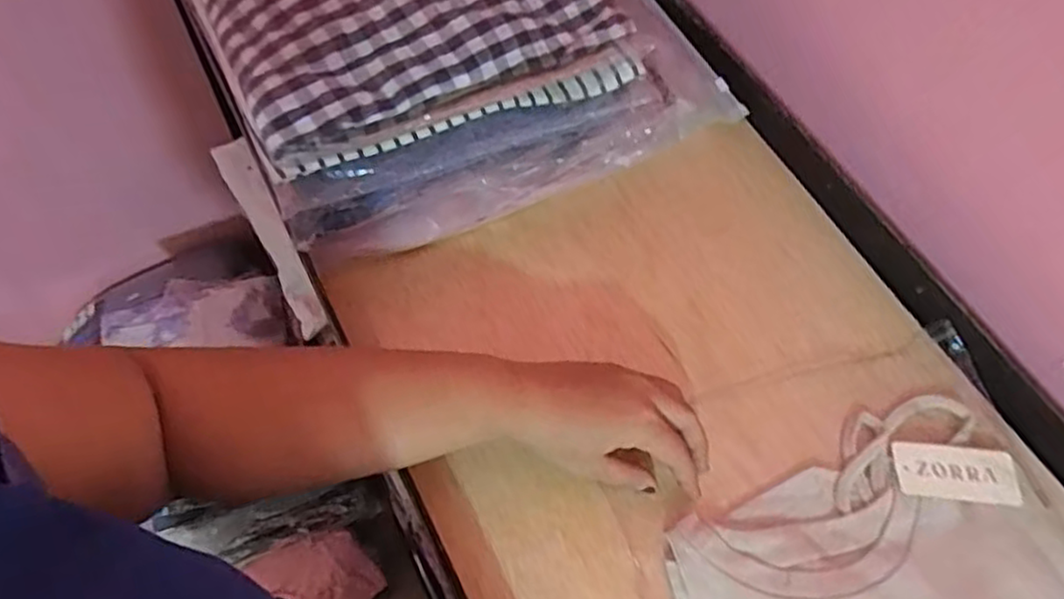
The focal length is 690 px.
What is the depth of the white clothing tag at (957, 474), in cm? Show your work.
Endpoints: (893, 467), (1019, 481)
True size ≈ 8.4 cm
Size in the image = √((1019 − 893)² + (481 − 467)²) = 127 px
Distance = focal length × true size / size in the image = 690 × 8.4 / 127 = 45.6 cm
